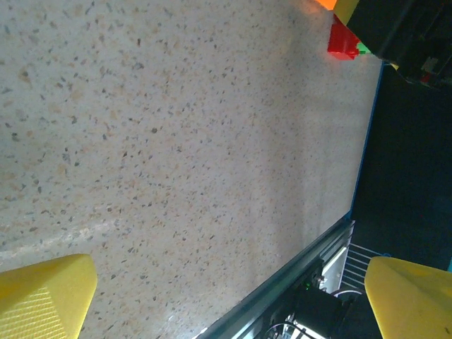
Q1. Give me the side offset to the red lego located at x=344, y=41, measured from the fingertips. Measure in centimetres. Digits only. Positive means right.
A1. 13.5

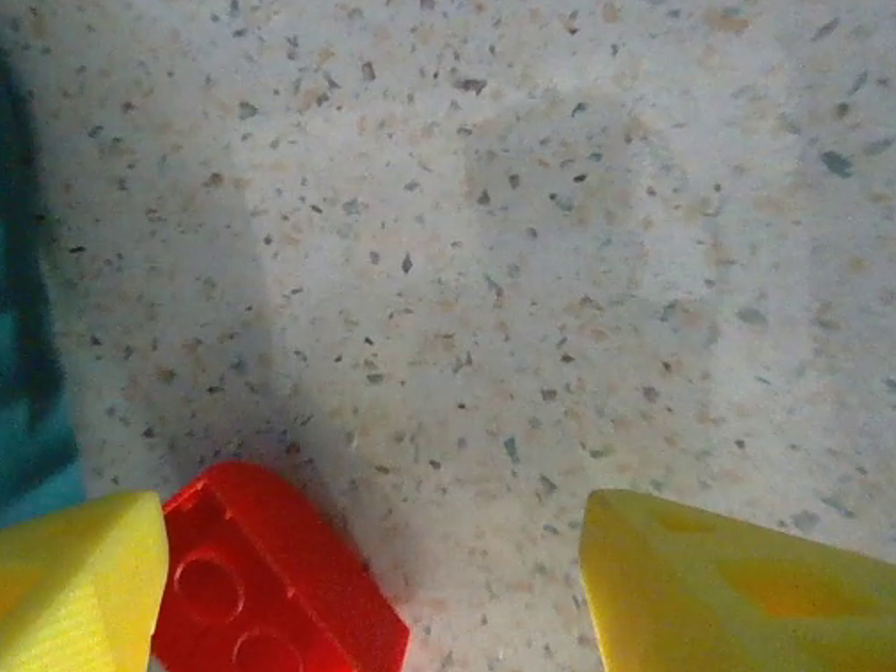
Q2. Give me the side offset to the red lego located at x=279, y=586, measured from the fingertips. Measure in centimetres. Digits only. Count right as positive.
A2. -1.5

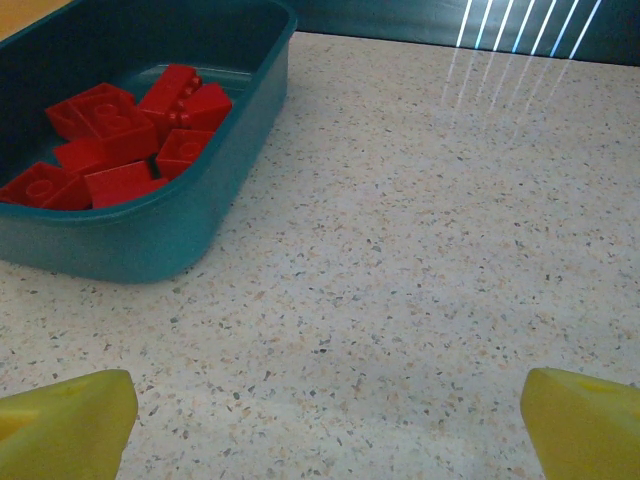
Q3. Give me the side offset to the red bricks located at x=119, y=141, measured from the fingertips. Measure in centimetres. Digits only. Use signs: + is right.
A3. -12.0

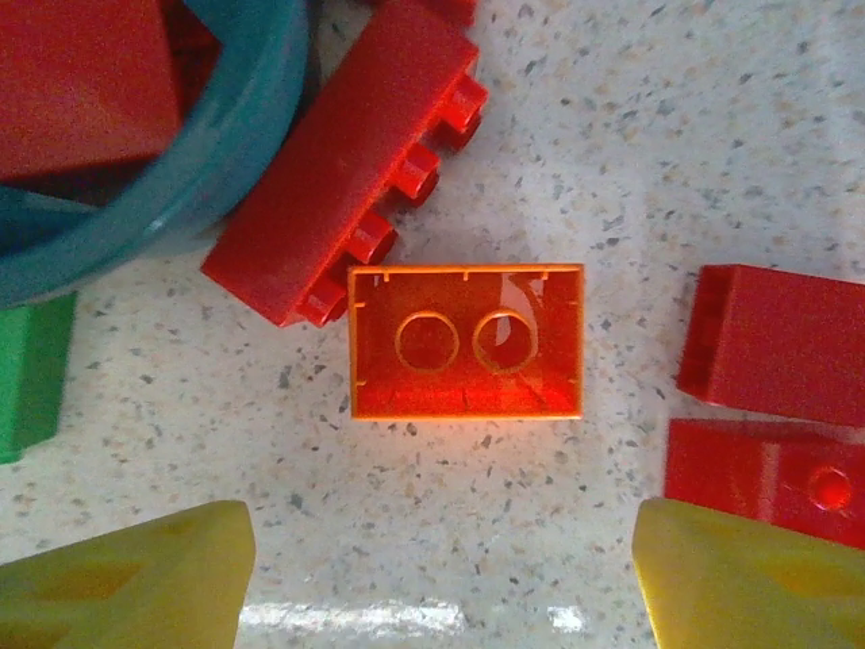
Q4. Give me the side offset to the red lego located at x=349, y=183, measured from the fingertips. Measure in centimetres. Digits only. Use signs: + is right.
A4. -1.7

